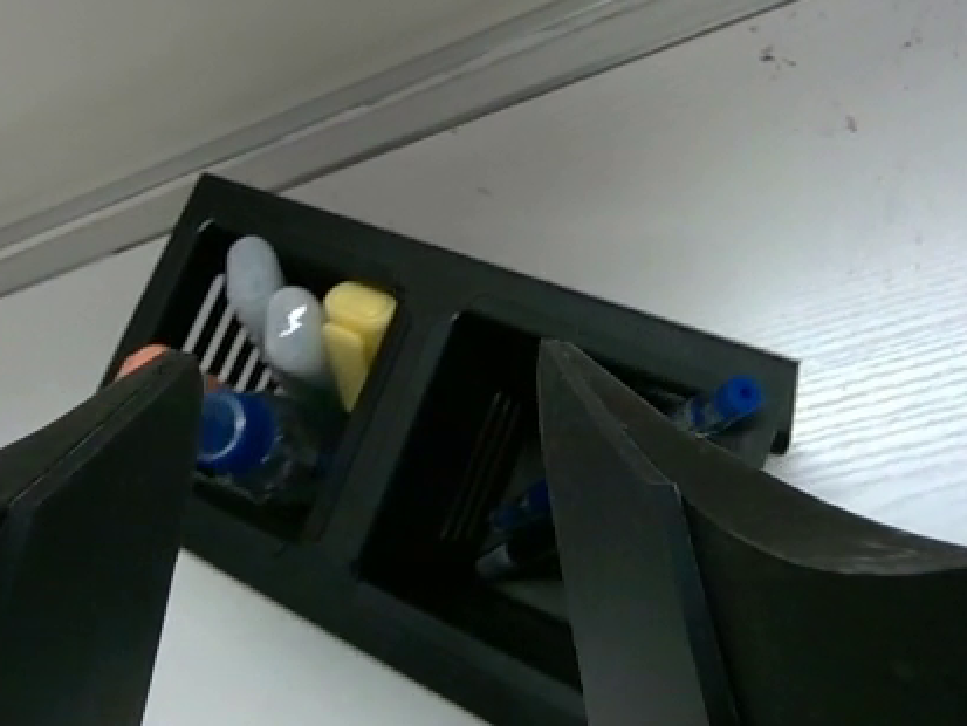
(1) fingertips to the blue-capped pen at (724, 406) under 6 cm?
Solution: no
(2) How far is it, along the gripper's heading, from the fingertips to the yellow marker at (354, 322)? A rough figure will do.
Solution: 3 in
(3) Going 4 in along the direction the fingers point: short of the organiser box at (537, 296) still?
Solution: no
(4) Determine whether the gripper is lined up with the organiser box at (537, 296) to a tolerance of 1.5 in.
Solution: no
